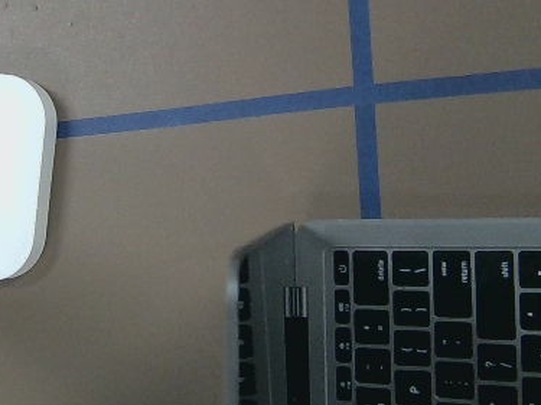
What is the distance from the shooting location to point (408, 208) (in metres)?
0.342

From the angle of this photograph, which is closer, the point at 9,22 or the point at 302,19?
the point at 302,19

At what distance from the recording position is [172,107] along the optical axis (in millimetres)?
368

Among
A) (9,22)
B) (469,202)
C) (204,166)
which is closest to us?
(469,202)

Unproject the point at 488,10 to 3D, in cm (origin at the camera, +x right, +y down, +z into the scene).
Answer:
(10.4, -9.3, 33.4)

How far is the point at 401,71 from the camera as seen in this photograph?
343 mm

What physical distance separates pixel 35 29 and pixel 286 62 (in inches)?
6.06

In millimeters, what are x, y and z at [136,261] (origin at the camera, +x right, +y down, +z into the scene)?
(-75, 33, 373)

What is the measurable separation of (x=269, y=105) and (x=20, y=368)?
0.213 meters

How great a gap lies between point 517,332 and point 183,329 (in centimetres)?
16.6

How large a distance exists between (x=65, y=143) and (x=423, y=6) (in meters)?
0.209

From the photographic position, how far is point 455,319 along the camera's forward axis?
0.329 m

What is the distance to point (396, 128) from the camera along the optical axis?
343 mm

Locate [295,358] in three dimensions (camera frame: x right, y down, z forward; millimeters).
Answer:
(12, 79, 345)

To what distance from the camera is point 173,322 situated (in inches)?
14.48

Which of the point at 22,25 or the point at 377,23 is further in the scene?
the point at 22,25

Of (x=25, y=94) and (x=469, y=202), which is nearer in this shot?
(x=469, y=202)

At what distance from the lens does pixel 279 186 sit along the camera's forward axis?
35.5cm

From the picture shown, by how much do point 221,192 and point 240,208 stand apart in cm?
1.3

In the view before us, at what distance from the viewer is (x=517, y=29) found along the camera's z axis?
332 mm

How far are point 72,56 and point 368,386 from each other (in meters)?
0.243

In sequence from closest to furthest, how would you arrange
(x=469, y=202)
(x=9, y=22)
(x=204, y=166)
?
(x=469, y=202), (x=204, y=166), (x=9, y=22)

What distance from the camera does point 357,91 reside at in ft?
1.139
